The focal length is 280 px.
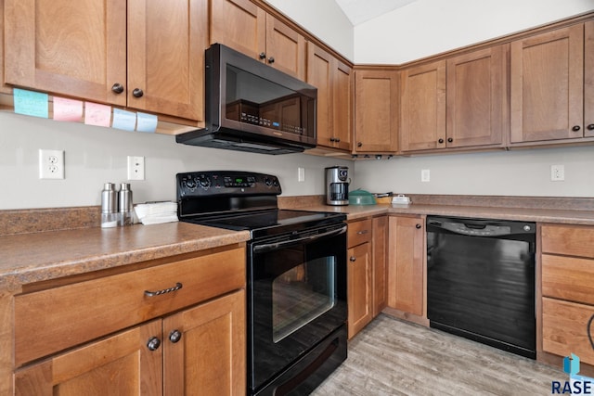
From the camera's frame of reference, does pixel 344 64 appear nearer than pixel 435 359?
No

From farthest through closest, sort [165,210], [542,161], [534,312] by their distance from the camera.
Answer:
[542,161], [534,312], [165,210]

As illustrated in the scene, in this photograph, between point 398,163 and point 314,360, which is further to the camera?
point 398,163

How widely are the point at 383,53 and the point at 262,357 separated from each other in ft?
9.32

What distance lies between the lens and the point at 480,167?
7.77 feet

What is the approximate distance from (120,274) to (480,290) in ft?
6.81

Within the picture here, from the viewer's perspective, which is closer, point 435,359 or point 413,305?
point 435,359

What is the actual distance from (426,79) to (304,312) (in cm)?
213

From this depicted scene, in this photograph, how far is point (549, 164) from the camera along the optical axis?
2.08 m

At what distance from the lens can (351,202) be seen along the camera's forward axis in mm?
2584

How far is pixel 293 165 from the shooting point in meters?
2.30

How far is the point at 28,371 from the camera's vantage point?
631 mm

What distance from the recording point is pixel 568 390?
4.57ft

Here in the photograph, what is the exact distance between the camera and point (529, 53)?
1.92 metres

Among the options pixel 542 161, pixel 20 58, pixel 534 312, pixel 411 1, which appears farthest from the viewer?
pixel 411 1

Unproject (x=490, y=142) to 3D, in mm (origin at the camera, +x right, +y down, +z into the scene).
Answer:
(1455, -419, 2070)

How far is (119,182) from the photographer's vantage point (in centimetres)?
130

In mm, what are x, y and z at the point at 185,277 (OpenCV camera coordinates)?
(-370, 264, 910)

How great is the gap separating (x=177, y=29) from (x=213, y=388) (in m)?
1.47

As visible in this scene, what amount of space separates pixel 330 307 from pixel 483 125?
5.81 feet

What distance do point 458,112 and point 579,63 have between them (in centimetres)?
70

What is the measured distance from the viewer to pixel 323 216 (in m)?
1.55

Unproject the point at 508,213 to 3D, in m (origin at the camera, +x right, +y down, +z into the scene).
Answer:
(1.37, 0.10, 1.78)
